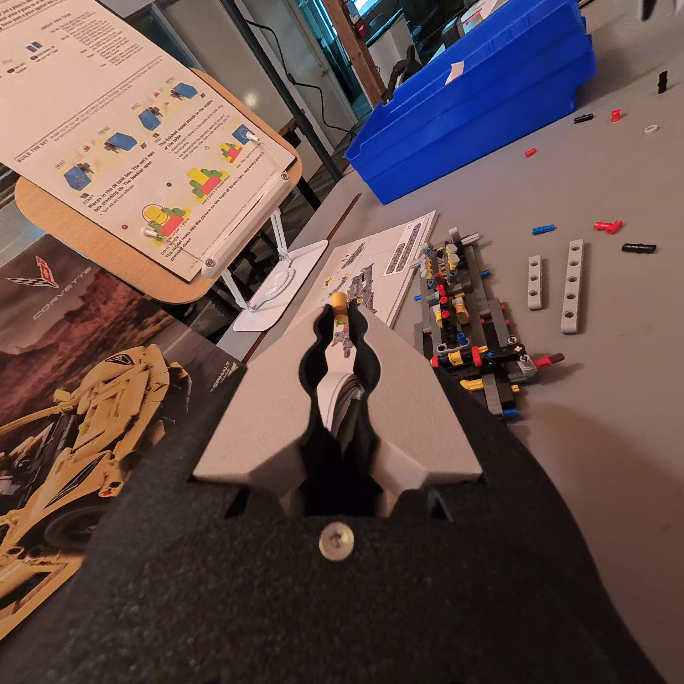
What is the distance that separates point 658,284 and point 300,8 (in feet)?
22.08

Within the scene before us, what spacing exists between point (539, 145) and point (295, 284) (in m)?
0.39

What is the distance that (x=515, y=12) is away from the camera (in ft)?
1.33

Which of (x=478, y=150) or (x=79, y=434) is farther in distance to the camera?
(x=478, y=150)

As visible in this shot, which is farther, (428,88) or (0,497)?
(428,88)

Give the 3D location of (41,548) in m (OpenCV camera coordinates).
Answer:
(-0.257, 0.177, 0.245)

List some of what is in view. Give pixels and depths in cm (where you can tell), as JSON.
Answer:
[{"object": "partly built dark grey chassis", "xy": [466, 333]}, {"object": "open booklet", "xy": [373, 270], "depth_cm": 38.5}]

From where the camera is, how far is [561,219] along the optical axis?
0.25 m

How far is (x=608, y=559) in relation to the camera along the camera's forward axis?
124 mm

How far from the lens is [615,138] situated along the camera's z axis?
0.27m

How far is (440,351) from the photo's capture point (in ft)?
0.70

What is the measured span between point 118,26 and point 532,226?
634 millimetres

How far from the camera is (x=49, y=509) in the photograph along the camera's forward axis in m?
0.25

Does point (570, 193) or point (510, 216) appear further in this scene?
point (510, 216)

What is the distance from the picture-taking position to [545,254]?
239 millimetres

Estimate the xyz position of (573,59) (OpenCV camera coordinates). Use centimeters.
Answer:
(23.7, -29.0, 29.4)

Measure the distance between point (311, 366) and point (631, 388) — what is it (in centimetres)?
17.5

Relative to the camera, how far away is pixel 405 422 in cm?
7.7
